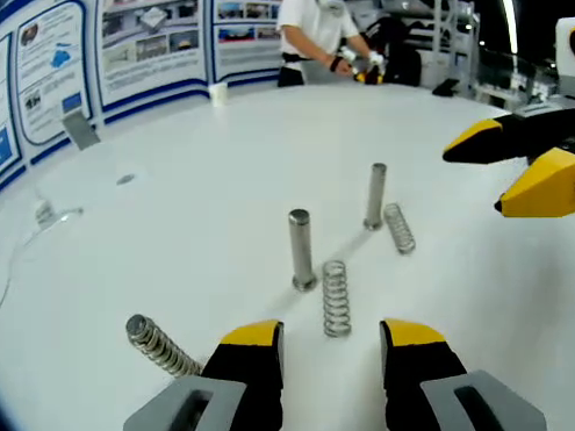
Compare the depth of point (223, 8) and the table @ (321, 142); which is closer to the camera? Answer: The table @ (321, 142)
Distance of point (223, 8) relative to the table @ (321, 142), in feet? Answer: 7.1 feet
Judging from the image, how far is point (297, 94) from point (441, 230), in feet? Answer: 2.8 feet
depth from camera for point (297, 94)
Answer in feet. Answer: 2.9 feet
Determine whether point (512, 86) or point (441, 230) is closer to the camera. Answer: Point (441, 230)
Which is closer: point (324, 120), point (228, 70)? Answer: Point (324, 120)
